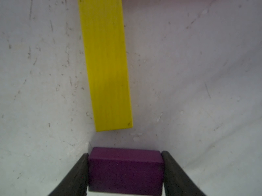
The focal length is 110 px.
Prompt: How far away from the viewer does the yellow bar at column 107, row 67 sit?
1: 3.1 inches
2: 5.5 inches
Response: 1

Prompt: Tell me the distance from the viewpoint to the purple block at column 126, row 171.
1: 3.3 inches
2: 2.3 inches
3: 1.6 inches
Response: 1

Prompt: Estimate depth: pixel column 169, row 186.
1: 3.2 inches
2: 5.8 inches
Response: 1

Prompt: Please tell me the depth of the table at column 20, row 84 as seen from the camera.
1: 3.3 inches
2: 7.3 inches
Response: 1

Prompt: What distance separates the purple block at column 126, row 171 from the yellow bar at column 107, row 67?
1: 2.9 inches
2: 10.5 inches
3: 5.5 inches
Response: 1

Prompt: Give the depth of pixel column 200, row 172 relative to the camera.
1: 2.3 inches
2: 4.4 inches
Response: 2

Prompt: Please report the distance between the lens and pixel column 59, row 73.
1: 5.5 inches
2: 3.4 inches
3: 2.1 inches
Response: 2

